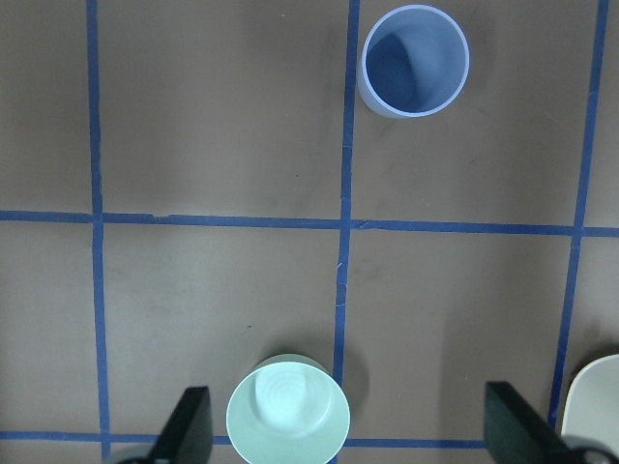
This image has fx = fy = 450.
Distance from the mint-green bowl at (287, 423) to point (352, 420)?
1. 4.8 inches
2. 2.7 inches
2.
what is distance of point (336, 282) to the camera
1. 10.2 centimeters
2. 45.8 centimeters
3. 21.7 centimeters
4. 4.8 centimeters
2.
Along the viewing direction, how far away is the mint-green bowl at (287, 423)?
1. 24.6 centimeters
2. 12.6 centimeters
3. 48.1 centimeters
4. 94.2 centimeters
3.
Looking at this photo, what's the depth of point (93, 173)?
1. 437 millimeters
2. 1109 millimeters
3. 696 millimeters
1.
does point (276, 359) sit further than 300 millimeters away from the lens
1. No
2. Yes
2.
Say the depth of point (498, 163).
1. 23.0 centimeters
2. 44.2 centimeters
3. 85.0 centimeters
2.
